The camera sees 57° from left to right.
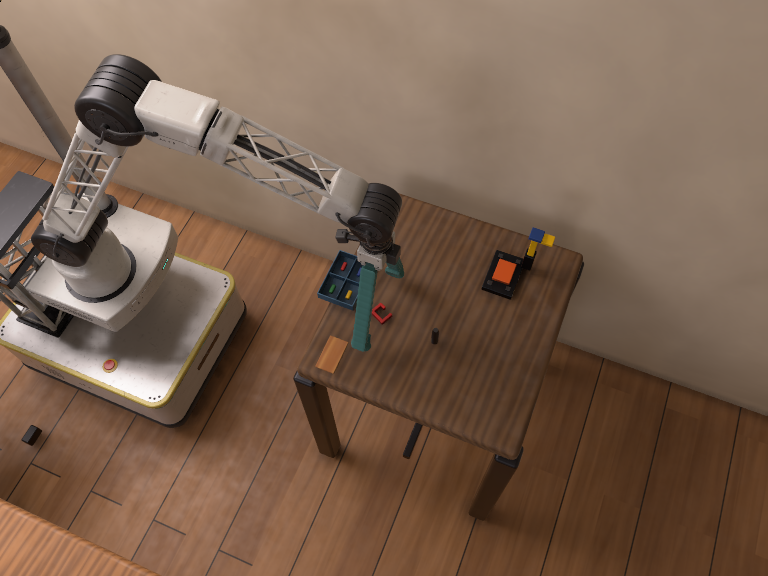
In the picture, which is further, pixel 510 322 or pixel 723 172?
pixel 510 322

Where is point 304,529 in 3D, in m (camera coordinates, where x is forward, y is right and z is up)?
(2.261, -0.255, -0.773)

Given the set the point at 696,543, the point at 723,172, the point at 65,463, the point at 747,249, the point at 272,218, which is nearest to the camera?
the point at 723,172

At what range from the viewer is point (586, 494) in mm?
2300

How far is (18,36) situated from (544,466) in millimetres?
2209

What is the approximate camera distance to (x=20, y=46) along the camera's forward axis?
2.315 metres

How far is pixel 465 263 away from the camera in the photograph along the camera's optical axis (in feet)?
6.092

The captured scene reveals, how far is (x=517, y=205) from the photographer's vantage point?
198.0 centimetres

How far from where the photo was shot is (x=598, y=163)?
1715 mm

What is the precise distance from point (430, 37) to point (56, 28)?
1252 mm

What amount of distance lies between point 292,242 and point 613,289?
122.0 cm

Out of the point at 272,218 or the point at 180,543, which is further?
the point at 272,218

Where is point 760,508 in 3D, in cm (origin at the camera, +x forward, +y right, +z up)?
(227.1, 121.1, -70.9)

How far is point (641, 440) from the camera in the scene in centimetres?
238.1

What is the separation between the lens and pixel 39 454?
2.389m

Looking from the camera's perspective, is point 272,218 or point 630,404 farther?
point 272,218

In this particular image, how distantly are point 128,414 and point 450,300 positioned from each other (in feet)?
4.276

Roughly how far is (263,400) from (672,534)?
140.9 cm

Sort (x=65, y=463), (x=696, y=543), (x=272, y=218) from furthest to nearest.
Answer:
(x=272, y=218) > (x=65, y=463) > (x=696, y=543)

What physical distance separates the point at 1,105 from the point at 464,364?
7.063 ft

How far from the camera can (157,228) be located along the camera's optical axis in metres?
2.149

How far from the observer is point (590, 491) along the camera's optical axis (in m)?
2.304

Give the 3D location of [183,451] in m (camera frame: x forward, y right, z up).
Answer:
(2.387, -0.678, -0.552)
